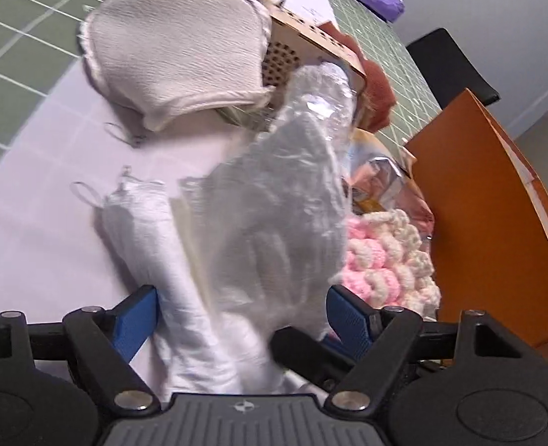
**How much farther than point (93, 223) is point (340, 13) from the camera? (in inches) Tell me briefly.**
21.4 inches.

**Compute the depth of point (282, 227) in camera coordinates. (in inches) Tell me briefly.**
5.8 inches from the camera.

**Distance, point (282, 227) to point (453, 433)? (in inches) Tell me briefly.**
Close to 4.2 inches.

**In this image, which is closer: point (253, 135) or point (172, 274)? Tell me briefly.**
Point (172, 274), by the look of it.

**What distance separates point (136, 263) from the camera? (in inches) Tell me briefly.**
Somewhere near 5.7 inches.

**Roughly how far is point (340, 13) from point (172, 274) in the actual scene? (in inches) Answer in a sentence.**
It's about 29.9 inches.

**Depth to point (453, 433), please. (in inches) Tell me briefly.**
1.9 inches, roughly.

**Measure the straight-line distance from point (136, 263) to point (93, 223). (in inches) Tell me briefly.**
About 1.5 inches apart.

